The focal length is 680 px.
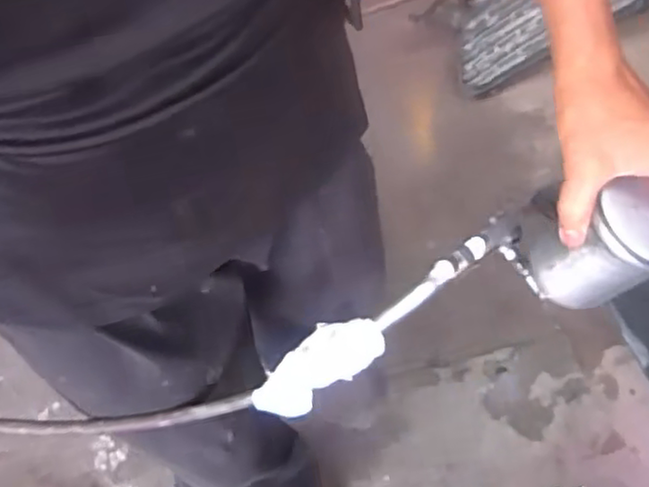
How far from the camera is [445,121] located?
1.461 meters

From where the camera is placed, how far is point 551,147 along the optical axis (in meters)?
1.473

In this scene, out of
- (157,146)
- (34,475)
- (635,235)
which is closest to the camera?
(157,146)

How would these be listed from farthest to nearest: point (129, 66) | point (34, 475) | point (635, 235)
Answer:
point (34, 475), point (635, 235), point (129, 66)

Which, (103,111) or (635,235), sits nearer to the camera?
(103,111)

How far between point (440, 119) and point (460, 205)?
0.202 m

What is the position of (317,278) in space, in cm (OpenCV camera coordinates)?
(-0.7, 3.5, 68.1)

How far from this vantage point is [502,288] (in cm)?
128.7

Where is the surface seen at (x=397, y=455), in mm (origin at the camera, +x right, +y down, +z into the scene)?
(127, 368, 1189)

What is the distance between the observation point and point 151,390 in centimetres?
59.1

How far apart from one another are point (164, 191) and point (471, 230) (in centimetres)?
107.6

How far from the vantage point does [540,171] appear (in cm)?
141.5

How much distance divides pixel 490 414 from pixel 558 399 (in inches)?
4.79

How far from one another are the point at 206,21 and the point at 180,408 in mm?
409

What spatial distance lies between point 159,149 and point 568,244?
1.001 ft

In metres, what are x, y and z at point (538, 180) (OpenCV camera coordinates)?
(0.444, -0.130, 1.401)

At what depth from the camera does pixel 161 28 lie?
10.47 inches

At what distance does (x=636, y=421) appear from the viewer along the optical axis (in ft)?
3.851

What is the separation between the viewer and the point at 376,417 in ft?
3.981

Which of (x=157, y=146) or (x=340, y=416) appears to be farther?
(x=340, y=416)

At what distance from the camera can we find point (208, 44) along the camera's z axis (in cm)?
28.8

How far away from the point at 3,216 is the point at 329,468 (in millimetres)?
938

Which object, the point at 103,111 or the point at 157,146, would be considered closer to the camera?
the point at 103,111
